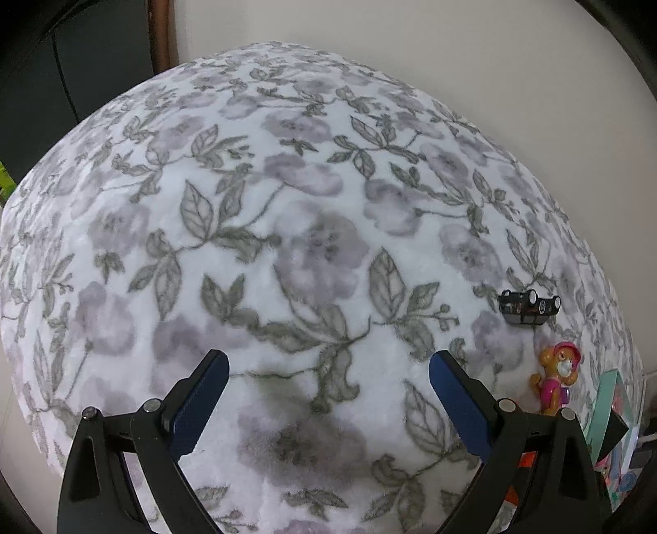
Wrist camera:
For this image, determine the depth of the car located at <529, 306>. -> roughly 14.7 centimetres
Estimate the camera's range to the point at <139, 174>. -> roughly 17.1 centimetres
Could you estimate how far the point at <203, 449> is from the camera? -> roughly 10.7 centimetres
